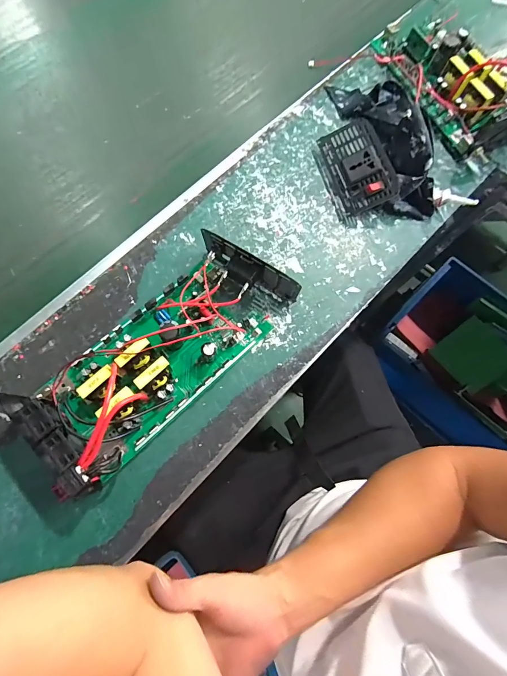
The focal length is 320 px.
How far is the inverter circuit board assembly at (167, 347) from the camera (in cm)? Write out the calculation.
Edges: (35, 454), (270, 265)
Physical size ~ 34.2 cm
Size in the image = sqrt((270 - 35)**2 + (454 - 265)**2) = 302 px
Distance from the camera = focal length * physical size / size in the image = 320 * 34.2 / 302 = 36.2 cm
